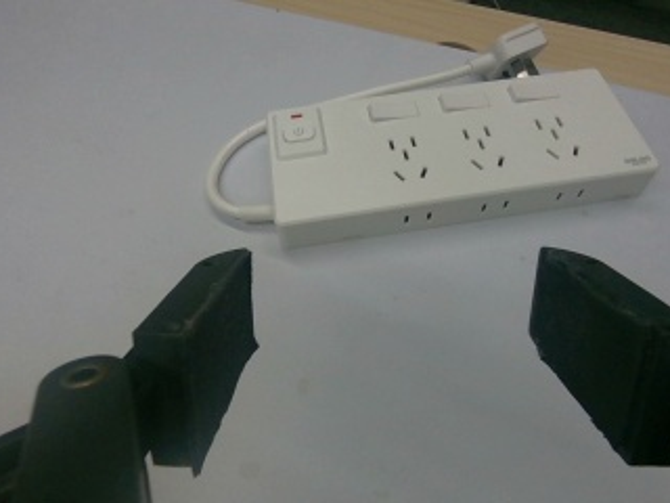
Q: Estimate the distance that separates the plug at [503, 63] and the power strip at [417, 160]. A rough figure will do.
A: About 10 cm.
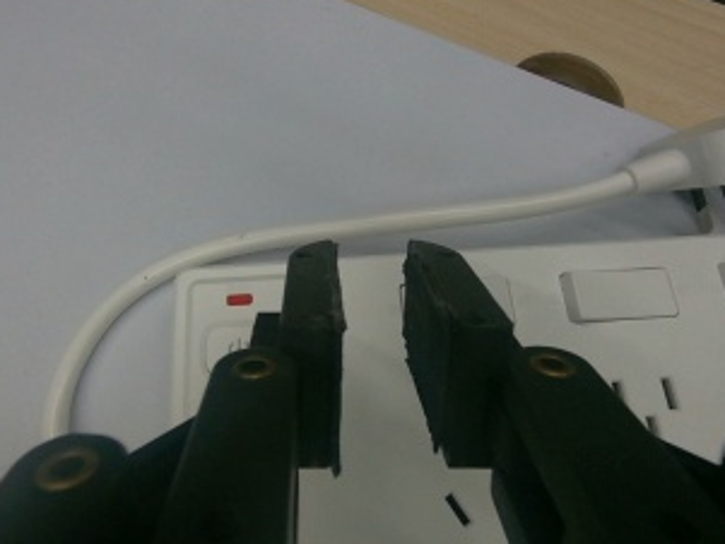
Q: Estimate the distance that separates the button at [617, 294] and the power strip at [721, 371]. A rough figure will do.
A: About 3 cm.
